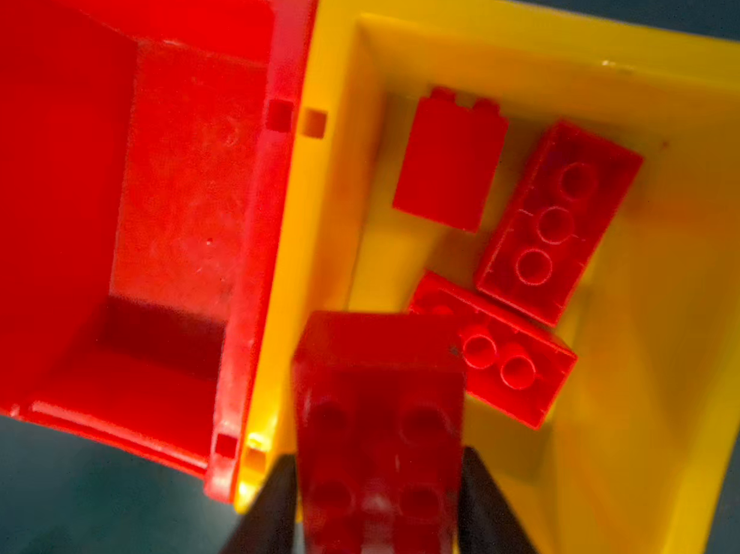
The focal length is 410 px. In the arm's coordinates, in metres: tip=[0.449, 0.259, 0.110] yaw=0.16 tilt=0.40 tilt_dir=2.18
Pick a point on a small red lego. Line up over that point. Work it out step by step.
Small red lego: pixel (570, 192)
Going straight down, the gripper lands at: (355, 479)
Offset right in the picture ≈ 0.066 m
Offset up in the picture ≈ 0.063 m
Picture right, in the arm's axes = (cos(yaw), sin(yaw)) = (cos(0.16), sin(0.16)) = (0.987, 0.159)
Picture up, in the arm's axes = (-sin(yaw), cos(yaw)) = (-0.159, 0.987)
Move = offset right × picture right + offset up × picture up = 0.066 × (0.987, 0.159) + 0.063 × (-0.159, 0.987) = (0.055, 0.073) m
Target = tip + move = (0.449, 0.259) + (0.055, 0.073) = (0.504, 0.332) m
Distance to move = √(0.055² + 0.073²) = 0.091 m
Lined up to begin with (within 0.02 m)? 0.091 ≥ 0.02, so no
